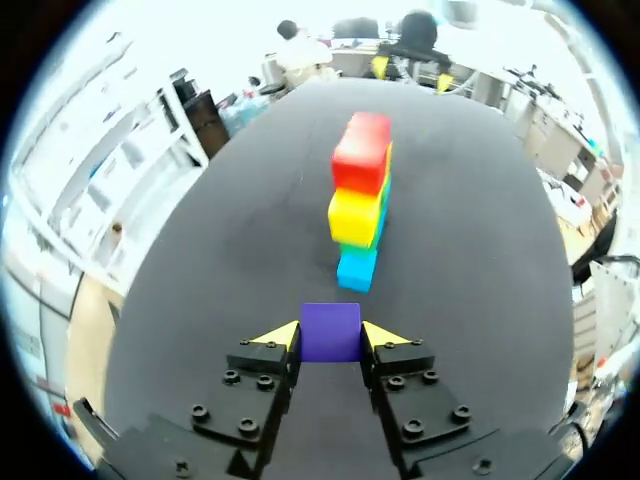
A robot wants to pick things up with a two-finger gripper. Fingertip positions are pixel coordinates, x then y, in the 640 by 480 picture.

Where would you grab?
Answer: [[329, 170], [399, 181]]

